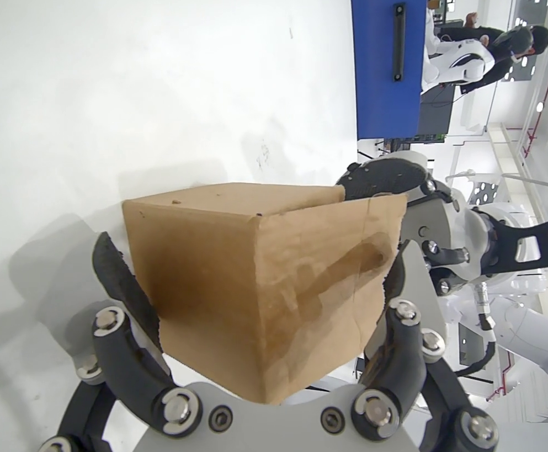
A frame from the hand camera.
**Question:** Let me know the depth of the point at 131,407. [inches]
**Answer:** 2.3 in

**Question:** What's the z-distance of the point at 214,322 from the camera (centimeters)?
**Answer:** 9.9 cm

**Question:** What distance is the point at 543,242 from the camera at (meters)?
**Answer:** 0.188 m

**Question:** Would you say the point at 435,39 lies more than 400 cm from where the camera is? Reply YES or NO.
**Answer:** NO

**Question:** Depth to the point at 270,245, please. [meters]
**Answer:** 0.083 m

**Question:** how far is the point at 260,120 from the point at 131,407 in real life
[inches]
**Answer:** 8.5 in

